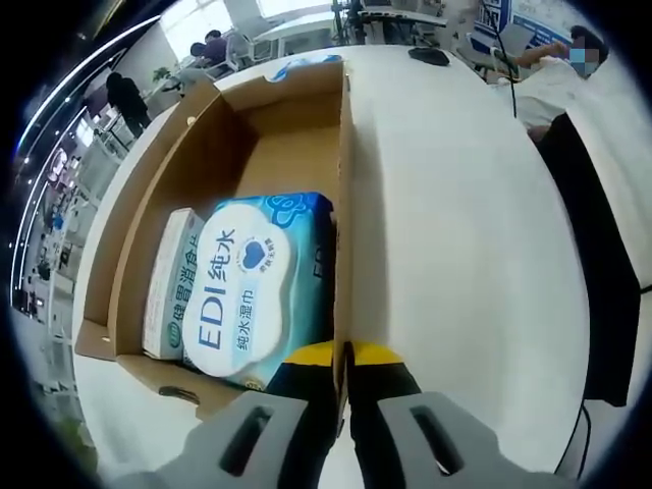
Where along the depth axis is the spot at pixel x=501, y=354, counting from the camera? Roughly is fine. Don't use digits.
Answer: Five inches
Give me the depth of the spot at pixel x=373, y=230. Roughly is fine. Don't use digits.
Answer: Seven inches
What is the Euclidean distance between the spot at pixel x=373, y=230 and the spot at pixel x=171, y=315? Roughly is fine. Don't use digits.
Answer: Seven inches
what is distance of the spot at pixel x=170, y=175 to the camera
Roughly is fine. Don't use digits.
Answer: Five inches
